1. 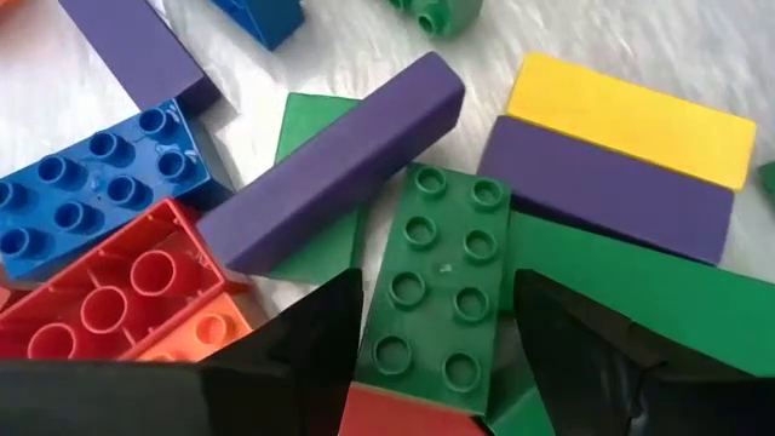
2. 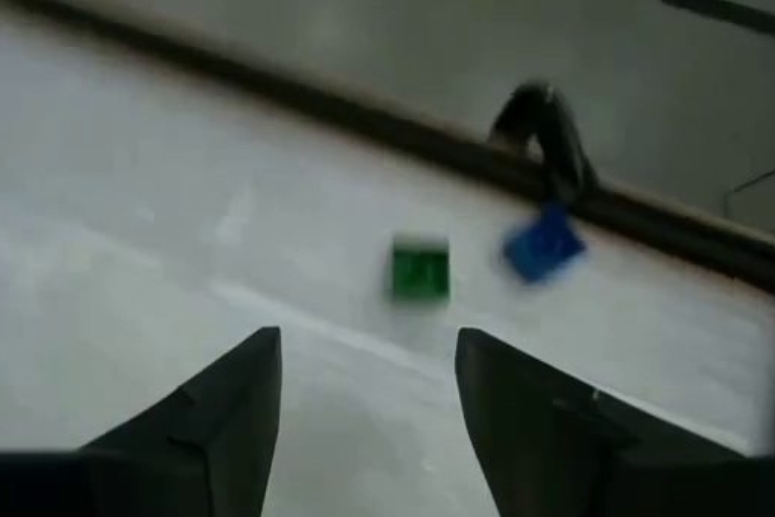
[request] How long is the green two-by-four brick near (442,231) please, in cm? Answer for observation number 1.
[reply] approximately 6.1 centimeters
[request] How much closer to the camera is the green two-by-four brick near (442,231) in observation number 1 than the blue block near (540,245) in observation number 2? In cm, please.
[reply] 16.4 centimeters
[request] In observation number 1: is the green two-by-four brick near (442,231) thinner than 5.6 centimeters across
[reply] yes
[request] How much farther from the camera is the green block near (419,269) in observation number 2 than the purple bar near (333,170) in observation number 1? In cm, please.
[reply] 17.9 centimeters
